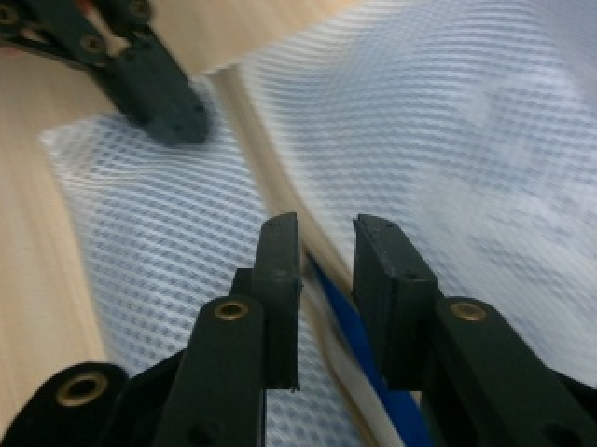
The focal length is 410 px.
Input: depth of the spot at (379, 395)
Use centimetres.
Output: 10.0 centimetres
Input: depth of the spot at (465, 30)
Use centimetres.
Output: 17.4 centimetres
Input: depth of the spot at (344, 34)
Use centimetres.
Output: 18.4 centimetres
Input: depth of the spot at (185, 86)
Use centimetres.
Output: 15.7 centimetres
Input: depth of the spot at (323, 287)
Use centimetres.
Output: 12.9 centimetres
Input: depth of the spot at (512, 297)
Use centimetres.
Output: 14.0 centimetres
